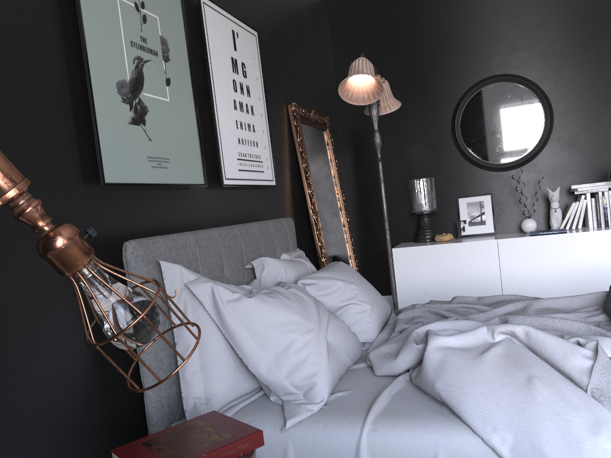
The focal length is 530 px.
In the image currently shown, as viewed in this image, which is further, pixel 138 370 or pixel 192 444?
pixel 138 370

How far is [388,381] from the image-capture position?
7.24 ft

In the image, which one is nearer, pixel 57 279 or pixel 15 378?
pixel 15 378

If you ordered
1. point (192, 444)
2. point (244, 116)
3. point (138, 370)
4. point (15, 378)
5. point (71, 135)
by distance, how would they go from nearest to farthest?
point (192, 444) → point (15, 378) → point (71, 135) → point (138, 370) → point (244, 116)

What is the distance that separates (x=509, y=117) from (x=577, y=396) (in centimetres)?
396

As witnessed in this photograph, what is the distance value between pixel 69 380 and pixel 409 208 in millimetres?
4174

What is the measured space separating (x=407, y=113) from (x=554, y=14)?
158cm

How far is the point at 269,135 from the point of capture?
3661 mm

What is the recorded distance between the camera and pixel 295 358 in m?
2.07

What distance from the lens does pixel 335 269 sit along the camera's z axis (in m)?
3.01

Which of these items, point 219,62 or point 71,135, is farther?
point 219,62

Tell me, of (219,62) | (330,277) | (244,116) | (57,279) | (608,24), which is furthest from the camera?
(608,24)

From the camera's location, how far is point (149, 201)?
240 cm

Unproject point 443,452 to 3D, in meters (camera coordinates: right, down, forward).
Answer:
(0.44, 0.69, 1.70)

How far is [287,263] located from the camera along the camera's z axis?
301 centimetres

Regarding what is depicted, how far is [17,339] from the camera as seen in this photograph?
1685mm

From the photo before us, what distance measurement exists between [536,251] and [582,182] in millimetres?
974

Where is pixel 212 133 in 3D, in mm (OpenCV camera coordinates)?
(-530, -604, 3003)

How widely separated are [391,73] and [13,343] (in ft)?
15.2

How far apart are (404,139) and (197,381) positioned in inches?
157

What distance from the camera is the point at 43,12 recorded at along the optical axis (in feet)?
6.28

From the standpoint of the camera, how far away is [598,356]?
5.67 feet

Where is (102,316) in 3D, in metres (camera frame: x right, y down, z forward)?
(-0.37, 0.14, 0.96)
